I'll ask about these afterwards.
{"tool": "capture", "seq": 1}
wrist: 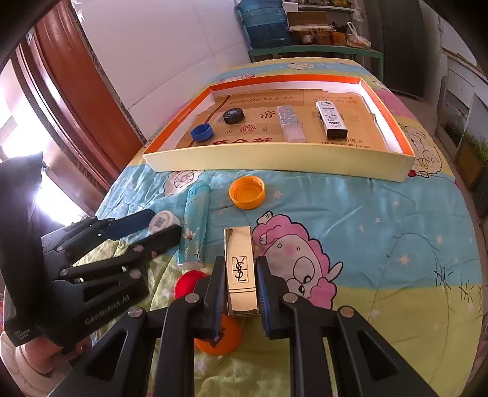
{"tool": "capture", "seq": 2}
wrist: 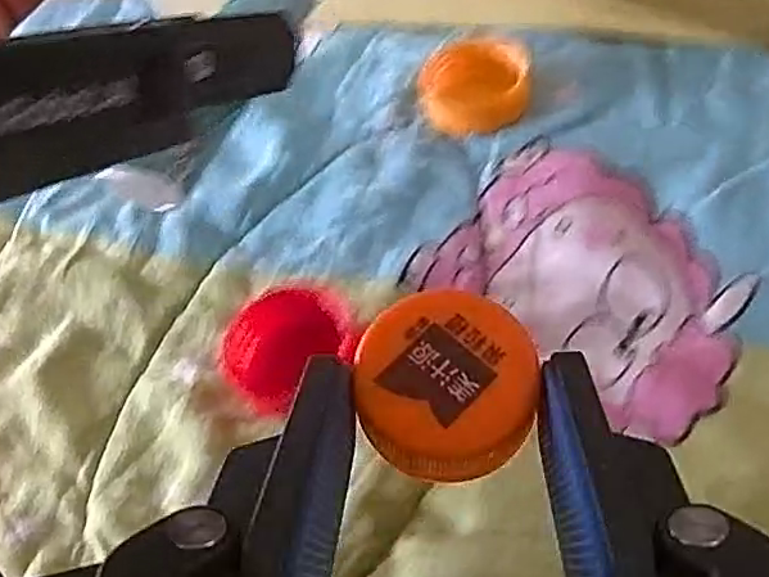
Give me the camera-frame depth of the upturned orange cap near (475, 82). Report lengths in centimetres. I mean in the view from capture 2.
Approximately 22 centimetres

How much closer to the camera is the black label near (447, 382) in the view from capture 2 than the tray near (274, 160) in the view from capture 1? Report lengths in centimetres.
5 centimetres

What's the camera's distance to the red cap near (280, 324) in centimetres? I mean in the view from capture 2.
Approximately 17 centimetres

